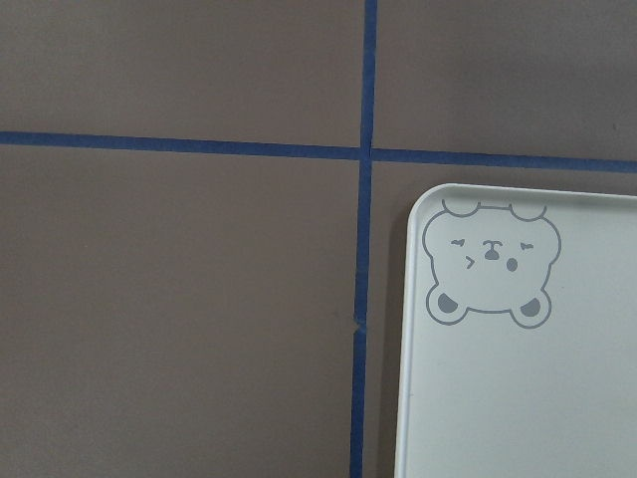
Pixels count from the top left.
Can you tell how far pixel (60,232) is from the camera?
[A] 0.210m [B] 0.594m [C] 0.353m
[C] 0.353m
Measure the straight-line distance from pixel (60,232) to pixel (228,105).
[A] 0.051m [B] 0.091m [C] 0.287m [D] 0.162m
[D] 0.162m
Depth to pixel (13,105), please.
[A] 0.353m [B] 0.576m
[A] 0.353m
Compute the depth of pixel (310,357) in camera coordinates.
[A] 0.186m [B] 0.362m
[B] 0.362m
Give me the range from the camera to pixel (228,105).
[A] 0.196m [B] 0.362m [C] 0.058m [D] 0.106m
[B] 0.362m
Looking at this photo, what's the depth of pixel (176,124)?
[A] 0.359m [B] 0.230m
[A] 0.359m
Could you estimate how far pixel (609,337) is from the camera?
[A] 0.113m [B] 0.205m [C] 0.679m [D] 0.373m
[D] 0.373m
